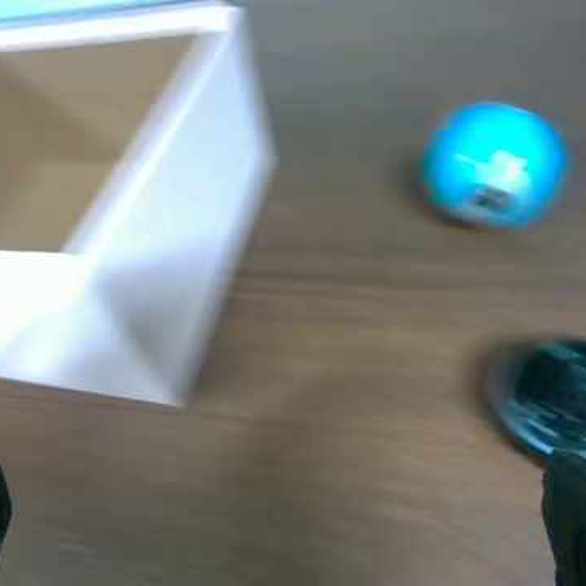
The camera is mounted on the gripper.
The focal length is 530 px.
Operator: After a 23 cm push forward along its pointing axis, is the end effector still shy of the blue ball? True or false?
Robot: false
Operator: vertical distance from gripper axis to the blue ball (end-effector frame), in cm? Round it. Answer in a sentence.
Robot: To bring the jaws onto the blue ball vertically in the wrist view, the gripper should travel 3 cm up.
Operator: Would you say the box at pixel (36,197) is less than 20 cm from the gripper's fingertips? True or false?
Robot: false
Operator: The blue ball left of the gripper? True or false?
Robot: false
